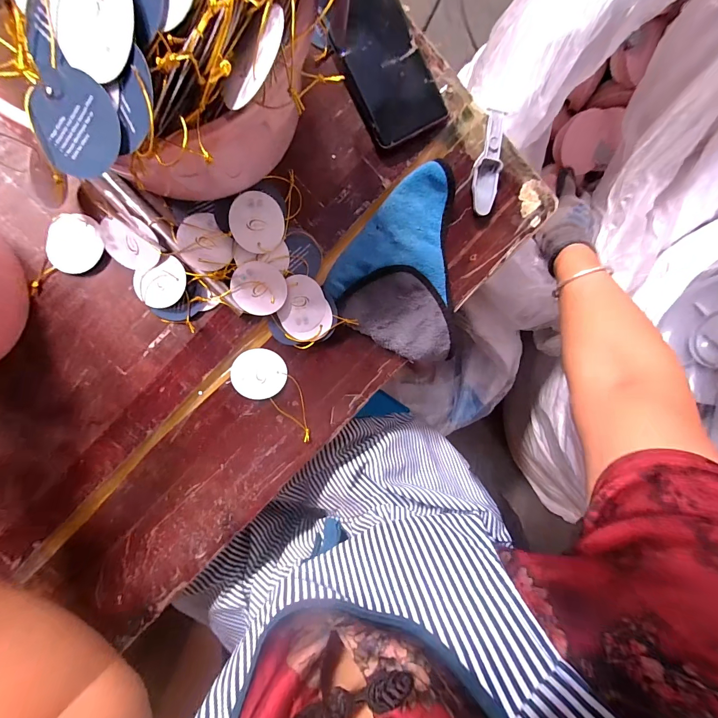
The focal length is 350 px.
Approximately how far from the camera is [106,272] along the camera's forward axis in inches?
12.78

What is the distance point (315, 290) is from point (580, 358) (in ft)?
0.907

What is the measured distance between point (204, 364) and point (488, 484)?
104.2 centimetres

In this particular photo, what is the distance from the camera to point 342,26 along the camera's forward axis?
1.028 feet

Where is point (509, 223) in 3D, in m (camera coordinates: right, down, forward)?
(0.157, -0.142, 0.363)

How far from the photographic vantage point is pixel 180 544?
0.360 m

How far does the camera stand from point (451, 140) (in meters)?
0.350

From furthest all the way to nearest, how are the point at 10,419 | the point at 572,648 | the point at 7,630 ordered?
the point at 10,419, the point at 7,630, the point at 572,648

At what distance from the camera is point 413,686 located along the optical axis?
6.93 inches

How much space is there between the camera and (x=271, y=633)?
23.4 cm

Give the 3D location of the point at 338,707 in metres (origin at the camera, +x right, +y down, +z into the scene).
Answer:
(-0.011, 0.183, 0.182)

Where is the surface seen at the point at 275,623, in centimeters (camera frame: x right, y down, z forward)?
(-5.8, 18.2, 23.9)

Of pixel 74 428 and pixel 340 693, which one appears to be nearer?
pixel 340 693

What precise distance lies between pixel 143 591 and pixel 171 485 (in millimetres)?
117

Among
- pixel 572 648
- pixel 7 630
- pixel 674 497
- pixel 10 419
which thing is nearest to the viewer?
pixel 572 648

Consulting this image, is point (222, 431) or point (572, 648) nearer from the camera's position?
point (572, 648)

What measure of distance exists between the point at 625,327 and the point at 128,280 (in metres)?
0.481

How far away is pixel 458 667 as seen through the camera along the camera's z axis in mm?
193

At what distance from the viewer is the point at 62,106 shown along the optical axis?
181mm

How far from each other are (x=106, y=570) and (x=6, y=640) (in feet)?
0.294

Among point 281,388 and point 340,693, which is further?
point 281,388

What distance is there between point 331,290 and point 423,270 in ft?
0.306

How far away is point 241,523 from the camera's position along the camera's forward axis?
36.5cm
